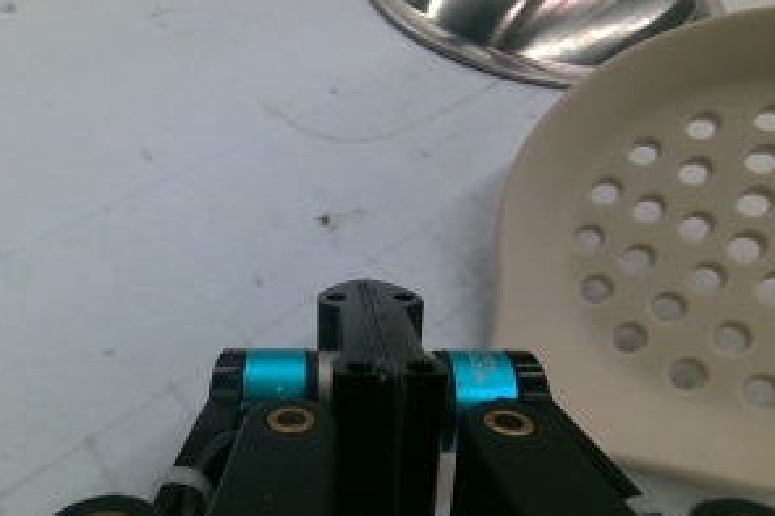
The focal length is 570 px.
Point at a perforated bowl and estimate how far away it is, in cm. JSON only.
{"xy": [682, 223], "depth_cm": 13.2}
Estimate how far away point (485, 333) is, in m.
0.135
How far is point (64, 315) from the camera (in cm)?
13.4
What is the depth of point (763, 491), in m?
0.109
